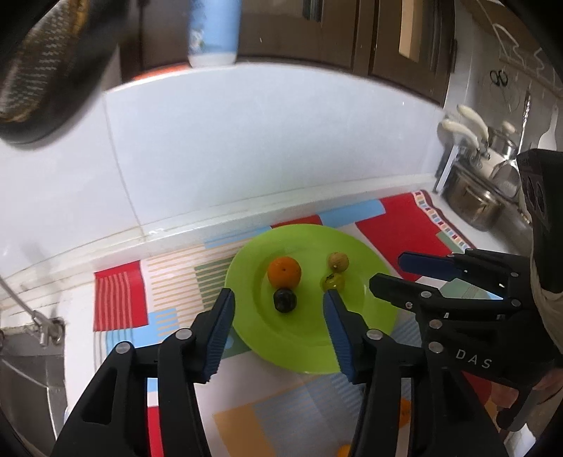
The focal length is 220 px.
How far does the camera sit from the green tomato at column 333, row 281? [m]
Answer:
0.251 m
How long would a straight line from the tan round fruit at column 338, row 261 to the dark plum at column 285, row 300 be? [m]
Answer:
0.091 m
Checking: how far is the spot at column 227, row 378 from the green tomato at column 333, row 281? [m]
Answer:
0.164 m
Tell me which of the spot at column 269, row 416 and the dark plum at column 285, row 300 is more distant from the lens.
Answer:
the dark plum at column 285, row 300
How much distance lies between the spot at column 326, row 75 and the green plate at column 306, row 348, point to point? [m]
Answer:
0.332 m
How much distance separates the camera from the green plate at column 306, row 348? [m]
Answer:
0.207 m
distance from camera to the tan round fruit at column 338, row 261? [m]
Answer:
0.277 m
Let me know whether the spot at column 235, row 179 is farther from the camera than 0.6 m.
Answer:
no
